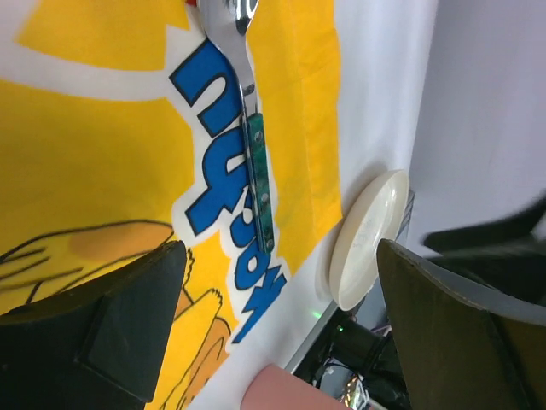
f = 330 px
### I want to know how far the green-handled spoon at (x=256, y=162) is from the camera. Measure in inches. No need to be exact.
roughly 8 inches

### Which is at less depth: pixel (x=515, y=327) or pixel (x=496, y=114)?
pixel (x=515, y=327)

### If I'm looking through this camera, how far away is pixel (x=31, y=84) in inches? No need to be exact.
roughly 4 inches

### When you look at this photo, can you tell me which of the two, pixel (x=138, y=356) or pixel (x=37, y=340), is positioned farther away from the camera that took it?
pixel (x=138, y=356)

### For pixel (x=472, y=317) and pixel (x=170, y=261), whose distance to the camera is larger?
pixel (x=170, y=261)

